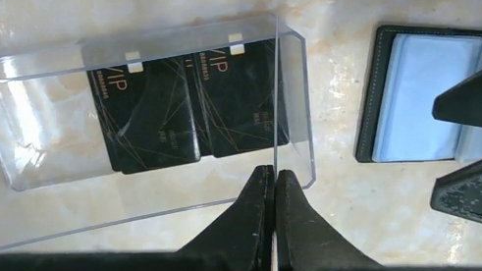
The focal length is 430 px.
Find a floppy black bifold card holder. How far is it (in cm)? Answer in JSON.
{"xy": [390, 29], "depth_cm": 28.6}
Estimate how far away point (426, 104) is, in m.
0.31
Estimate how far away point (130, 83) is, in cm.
26.6
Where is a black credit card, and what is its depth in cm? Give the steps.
Location: (143, 105)
Opposite edges: (136, 71), (153, 169)
Size in pixels = sqrt((153 - 136)^2 + (169 - 71)^2) = 99 px
Real size ≈ 6.8 cm
Depth = focal length * real size / size in pixels = 430 * 6.8 / 99 = 29.5 cm
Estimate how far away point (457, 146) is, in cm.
33.2
